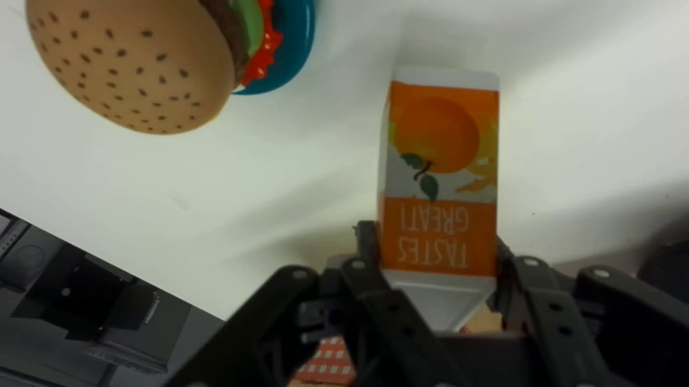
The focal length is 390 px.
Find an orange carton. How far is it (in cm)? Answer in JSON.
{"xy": [442, 160], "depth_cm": 14.1}
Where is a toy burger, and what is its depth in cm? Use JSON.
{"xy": [139, 64], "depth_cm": 11.8}
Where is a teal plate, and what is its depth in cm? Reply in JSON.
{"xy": [299, 48], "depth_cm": 16.7}
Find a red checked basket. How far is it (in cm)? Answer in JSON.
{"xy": [329, 360], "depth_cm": 26.0}
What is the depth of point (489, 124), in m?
0.142
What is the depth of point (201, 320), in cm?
246.3
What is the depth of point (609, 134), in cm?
17.6
